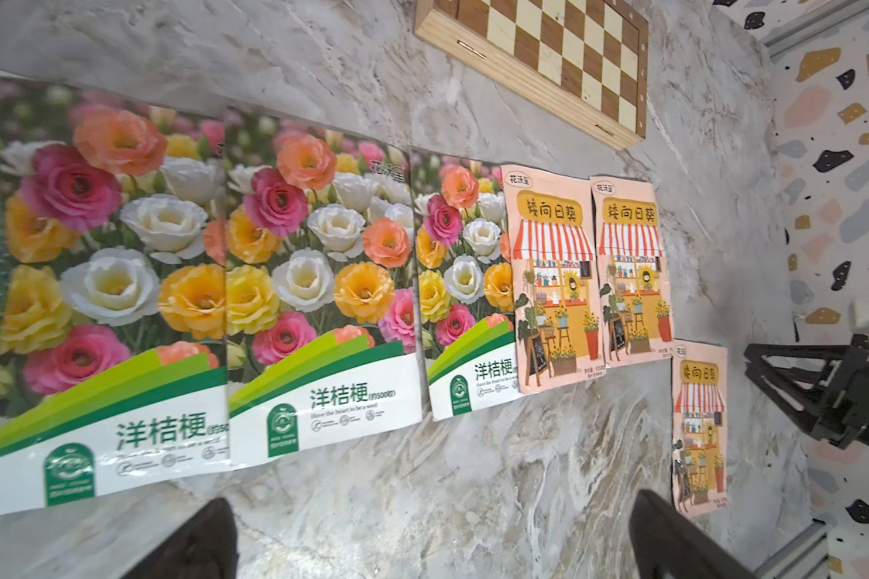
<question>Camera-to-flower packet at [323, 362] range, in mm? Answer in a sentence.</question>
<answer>The flower packet at [323, 362] is at a depth of 227 millimeters.</answer>
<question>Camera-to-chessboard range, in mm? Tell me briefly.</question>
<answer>The chessboard is at a depth of 303 millimeters.</answer>
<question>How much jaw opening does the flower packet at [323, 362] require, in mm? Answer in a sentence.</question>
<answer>A gripper closing on the flower packet at [323, 362] needs an opening of about 109 millimeters.</answer>
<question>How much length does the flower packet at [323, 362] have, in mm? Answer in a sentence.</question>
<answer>Measured along its longest side, the flower packet at [323, 362] is about 175 millimeters.</answer>
